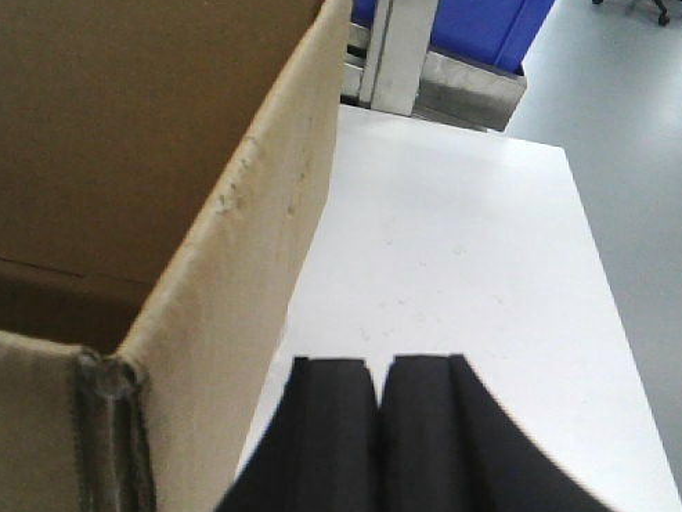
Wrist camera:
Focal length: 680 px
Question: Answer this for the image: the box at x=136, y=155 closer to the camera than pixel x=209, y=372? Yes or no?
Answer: No.

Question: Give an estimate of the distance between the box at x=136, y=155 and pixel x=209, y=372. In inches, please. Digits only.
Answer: 9.8

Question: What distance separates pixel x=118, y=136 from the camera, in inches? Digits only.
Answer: 15.3

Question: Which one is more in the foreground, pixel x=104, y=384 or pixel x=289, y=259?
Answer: pixel x=104, y=384

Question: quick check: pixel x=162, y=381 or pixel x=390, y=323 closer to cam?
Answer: pixel x=162, y=381

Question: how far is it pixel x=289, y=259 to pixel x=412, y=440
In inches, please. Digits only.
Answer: 8.6

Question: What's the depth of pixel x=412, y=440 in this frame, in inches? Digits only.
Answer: 3.5

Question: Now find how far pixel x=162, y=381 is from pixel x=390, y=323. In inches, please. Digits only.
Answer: 15.7

